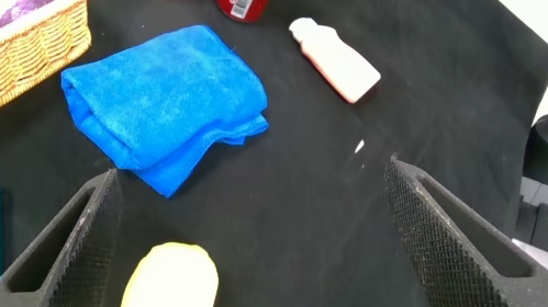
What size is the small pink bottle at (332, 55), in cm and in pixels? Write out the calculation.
Actual span ≈ 11.4 cm
Edges: (297, 20), (367, 91)
Span in pixels = √((367 - 297)² + (91 - 20)²) = 100 px
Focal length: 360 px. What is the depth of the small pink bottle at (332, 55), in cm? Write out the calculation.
Depth = focal length × actual span / span in pixels = 360 × 11.4 / 100 = 41.0 cm
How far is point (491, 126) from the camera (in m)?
0.47
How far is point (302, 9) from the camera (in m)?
0.45
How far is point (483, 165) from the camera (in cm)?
43.7
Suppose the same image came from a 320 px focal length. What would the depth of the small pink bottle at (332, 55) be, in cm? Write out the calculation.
Depth = focal length × actual span / span in pixels = 320 × 11.4 / 100 = 36.5 cm
